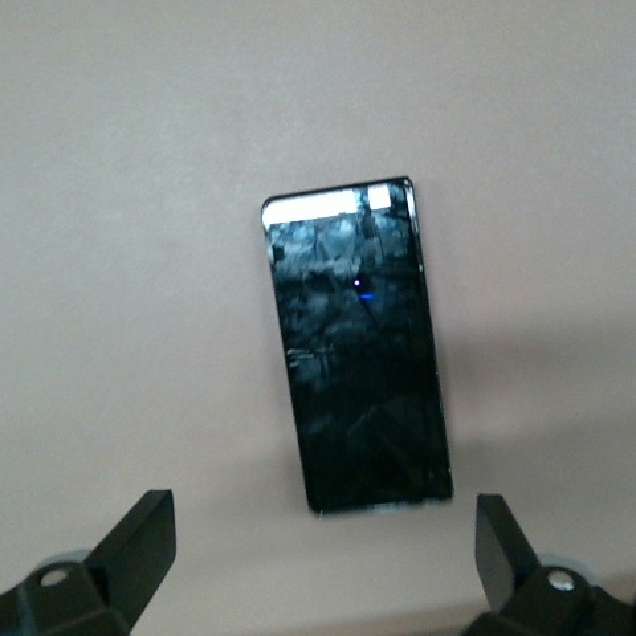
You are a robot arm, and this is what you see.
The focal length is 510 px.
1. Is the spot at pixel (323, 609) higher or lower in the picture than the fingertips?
Lower
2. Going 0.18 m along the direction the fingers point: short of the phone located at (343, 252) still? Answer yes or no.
No
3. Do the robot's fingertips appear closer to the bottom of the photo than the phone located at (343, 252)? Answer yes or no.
Yes
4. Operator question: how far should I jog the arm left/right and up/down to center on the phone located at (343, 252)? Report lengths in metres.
right 0.002 and up 0.082
